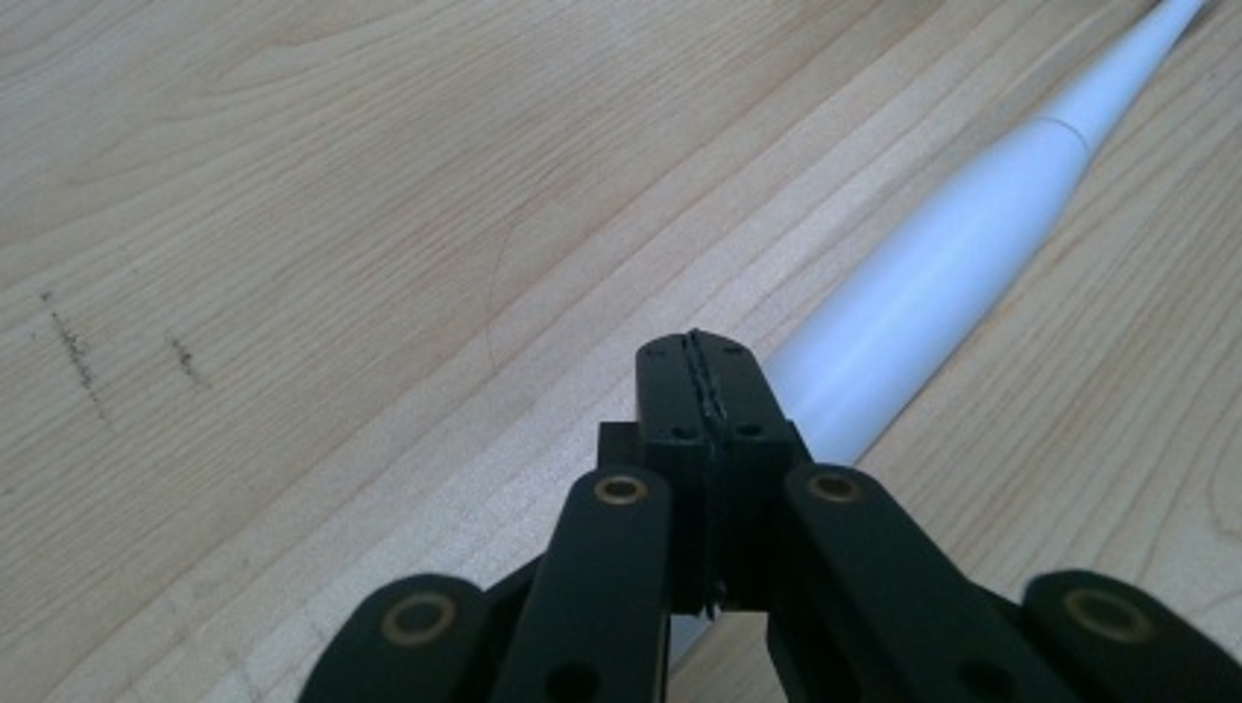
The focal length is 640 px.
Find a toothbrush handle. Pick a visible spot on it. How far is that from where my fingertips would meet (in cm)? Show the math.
Where the fingertips would meet: pixel (675, 394), depth ≈ 11.4 cm
Toothbrush handle: pixel (938, 276), depth ≈ 13.4 cm
Ahead = object depth - fingertip depth = 13.4 - 11.4 = 2.0 cm
Right of the fingertips ≈ 5.8 cm
Down from the fingertips ≈ -2.3 cm
Total distance = √(ahead² + right² + down²) = √(2.0² + 5.8² + (-2.3)²) = 6.6 cm
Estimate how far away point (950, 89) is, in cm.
15.6
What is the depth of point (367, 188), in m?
0.156
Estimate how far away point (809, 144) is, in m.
0.154
